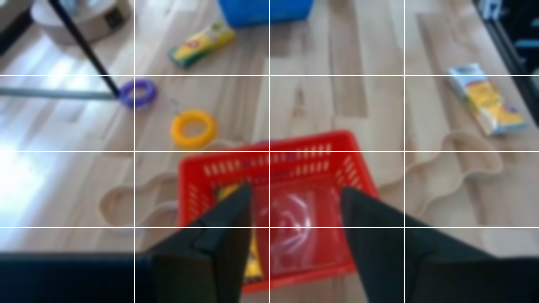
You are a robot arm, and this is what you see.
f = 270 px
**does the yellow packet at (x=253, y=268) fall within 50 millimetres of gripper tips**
no

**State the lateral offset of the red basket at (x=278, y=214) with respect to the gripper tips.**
4 millimetres to the left

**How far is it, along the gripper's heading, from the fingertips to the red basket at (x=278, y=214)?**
~127 millimetres

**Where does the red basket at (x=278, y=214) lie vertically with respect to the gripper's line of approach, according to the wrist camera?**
87 millimetres down

